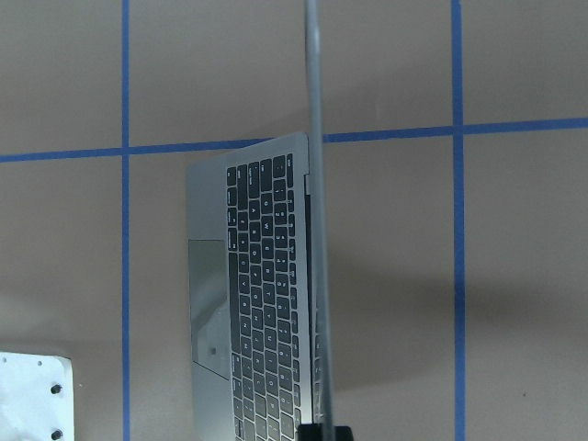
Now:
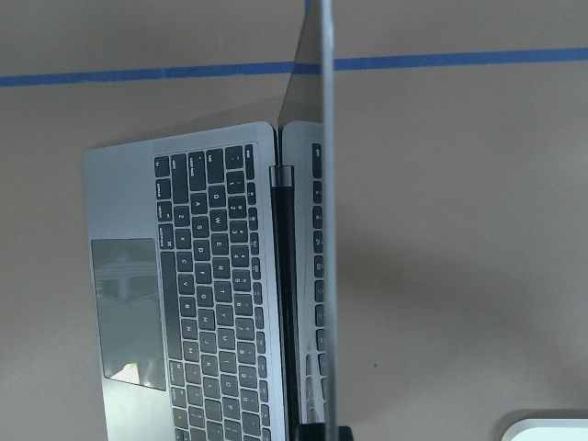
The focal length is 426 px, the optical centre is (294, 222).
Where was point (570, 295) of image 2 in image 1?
out of view
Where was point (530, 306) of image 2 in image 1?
out of view
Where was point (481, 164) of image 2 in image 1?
out of view
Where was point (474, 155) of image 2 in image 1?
out of view
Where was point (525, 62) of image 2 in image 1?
out of view
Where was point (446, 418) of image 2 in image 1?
out of view
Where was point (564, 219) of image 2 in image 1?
out of view
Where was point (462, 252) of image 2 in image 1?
out of view
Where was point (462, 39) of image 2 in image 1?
out of view
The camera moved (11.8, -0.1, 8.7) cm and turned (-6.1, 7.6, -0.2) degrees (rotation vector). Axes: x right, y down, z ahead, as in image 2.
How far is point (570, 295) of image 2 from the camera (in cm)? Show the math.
Same point in image 1: out of view, so can't triangulate
Depth ≈ 34.7 cm
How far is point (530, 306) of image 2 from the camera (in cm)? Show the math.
Same point in image 1: out of view, so can't triangulate
Depth ≈ 35.2 cm
